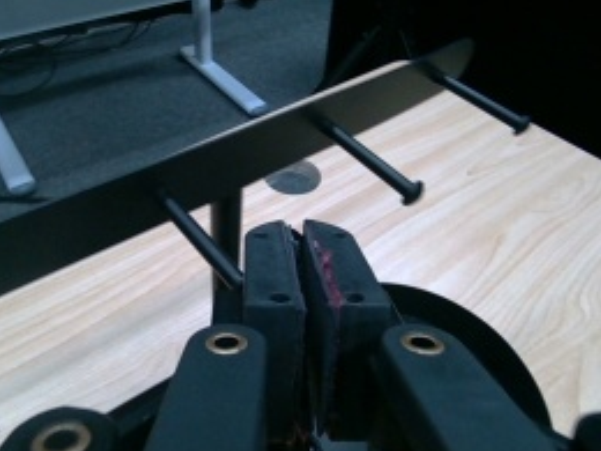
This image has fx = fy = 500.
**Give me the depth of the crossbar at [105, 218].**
Roughly 0.128 metres from the viewpoint.

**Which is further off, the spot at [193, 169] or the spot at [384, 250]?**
The more distant is the spot at [384, 250].

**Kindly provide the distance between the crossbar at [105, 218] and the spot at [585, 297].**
Approximately 0.358 metres.

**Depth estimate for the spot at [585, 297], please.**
About 0.377 metres.

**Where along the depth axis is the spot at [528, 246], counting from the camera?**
It's 0.406 metres away.

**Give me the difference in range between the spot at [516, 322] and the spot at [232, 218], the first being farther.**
My estimate is 0.177 metres.

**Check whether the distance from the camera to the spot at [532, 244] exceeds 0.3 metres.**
yes

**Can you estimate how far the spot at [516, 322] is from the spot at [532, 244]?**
Best guess: 0.082 metres.

